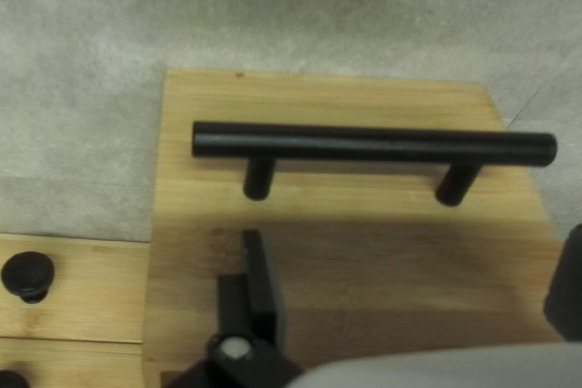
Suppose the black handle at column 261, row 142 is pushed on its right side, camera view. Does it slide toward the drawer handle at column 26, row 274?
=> Yes
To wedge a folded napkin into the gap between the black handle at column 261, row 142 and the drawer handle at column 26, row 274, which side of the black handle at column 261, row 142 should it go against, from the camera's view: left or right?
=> Left
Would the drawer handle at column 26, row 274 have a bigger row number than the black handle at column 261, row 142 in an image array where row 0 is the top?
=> Yes
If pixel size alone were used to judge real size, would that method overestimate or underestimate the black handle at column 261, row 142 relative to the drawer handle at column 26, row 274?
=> Overestimate
